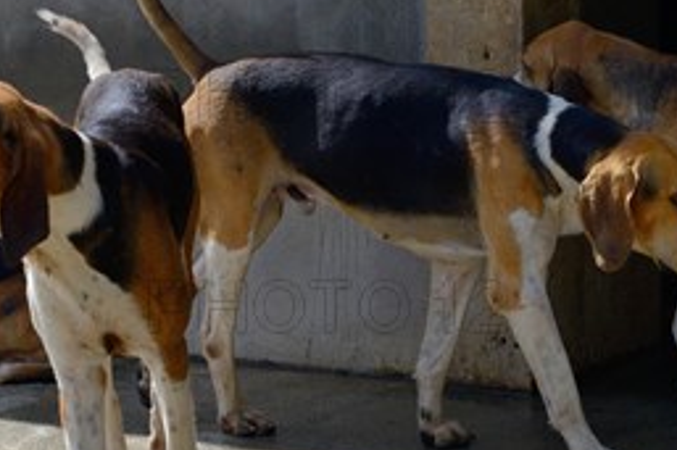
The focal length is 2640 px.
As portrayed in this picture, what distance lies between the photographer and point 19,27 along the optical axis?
8.95m

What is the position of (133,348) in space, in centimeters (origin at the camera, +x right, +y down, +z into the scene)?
(-50, 30, 647)

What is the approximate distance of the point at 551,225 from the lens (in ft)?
24.0

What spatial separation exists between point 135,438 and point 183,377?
4.53 ft

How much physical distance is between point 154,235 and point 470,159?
4.09 ft

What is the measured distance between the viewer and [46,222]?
19.7ft

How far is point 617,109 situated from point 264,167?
1.04m

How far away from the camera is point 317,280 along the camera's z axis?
337 inches

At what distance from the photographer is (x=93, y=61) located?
773 centimetres

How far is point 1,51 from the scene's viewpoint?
9.01 metres

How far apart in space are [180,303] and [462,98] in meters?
1.30

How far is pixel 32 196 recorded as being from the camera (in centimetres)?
600

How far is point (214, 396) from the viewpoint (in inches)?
328

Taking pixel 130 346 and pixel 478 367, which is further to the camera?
pixel 478 367

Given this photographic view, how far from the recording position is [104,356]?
6.46 metres

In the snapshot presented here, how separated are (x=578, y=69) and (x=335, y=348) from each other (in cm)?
141

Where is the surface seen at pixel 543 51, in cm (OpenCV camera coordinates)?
(61, -51, 778)

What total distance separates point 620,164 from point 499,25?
1.20 metres

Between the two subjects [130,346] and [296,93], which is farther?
[296,93]

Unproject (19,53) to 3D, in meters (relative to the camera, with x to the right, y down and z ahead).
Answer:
(-1.08, -0.58, 8.97)

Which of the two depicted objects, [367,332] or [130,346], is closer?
[130,346]
